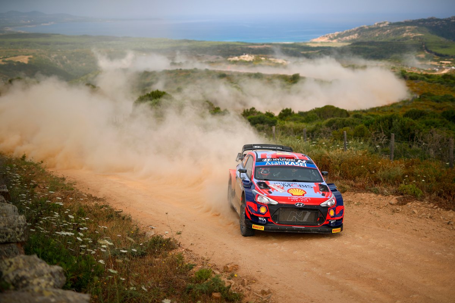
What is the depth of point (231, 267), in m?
6.977
